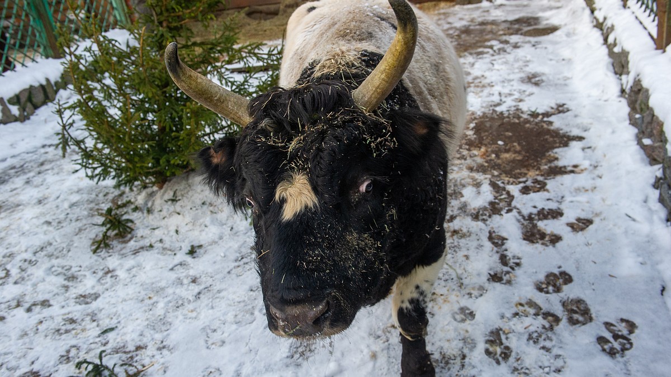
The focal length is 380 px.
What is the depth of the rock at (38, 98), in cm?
667.6
